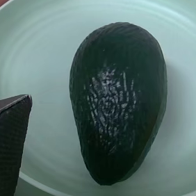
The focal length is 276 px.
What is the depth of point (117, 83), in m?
0.141
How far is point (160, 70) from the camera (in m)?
0.152
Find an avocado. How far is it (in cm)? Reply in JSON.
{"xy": [118, 99], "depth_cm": 13.8}
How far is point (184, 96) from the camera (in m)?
0.190
